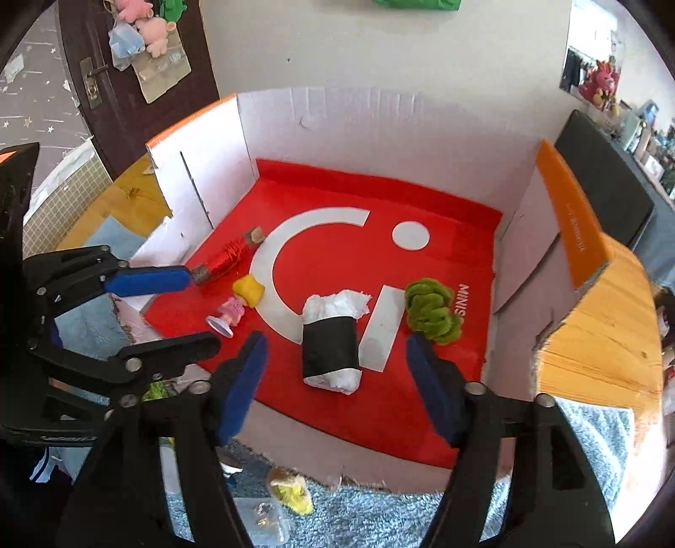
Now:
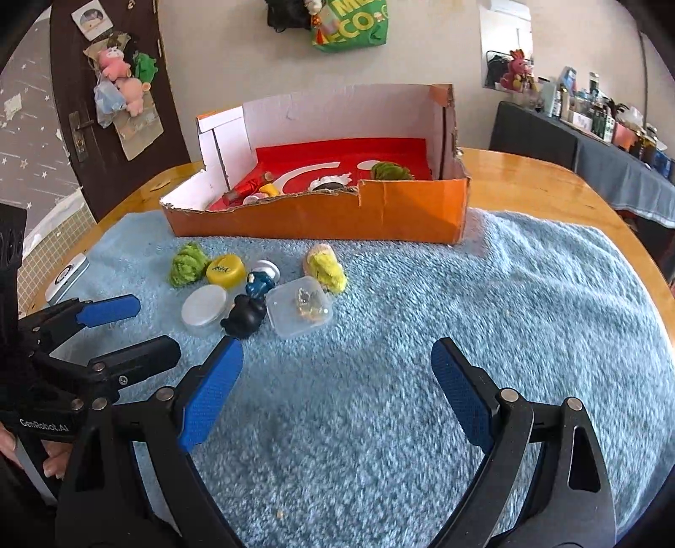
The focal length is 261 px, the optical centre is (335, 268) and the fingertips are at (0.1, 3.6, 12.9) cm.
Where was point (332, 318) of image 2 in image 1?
[289, 531]
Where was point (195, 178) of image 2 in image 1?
[156, 233]
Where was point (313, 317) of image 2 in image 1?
[269, 527]
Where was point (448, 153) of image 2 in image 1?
[529, 305]
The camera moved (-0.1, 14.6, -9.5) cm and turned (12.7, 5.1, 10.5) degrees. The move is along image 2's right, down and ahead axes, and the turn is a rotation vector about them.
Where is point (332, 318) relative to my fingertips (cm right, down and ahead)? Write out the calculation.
Same point in image 1: (289, 531)
Lens distortion: too large to triangulate
Estimated depth ≈ 14.9 cm
Right of the camera = (x - centre x) × depth / focal length = (332 - 335) × 14.9 / 261 = -0.2 cm
Down from the camera = (y - centre y) × depth / focal length = (318 - 268) × 14.9 / 261 = 2.9 cm
From the fingertips = (right, down, depth) - fingertips = (-0.2, 2.9, 14.9) - (0.1, 3.6, 12.9) = (-0.3, -0.7, 2.0) cm
Between the fingers? no
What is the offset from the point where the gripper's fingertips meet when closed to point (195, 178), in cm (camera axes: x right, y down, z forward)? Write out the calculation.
Same point in image 1: (156, 233)
Lens distortion: too large to triangulate
Estimated depth ≈ 26.0 cm
Right of the camera ≈ -16.4 cm
Down from the camera ≈ -10.5 cm
From the fingertips = (right, down, depth) - fingertips = (-16.4, -10.5, 26.0) - (0.1, 3.6, 12.9) = (-16.5, -14.1, 13.1) cm
Between the fingers? no
